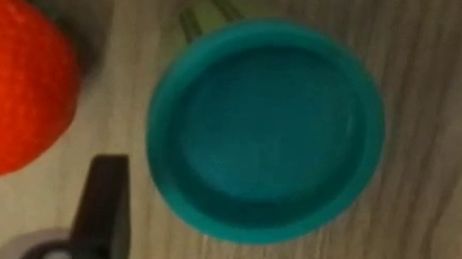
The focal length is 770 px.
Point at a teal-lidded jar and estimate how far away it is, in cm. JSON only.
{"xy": [266, 113], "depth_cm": 16.3}
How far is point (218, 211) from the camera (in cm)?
16.6
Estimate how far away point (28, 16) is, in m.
0.171
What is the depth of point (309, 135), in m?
0.166
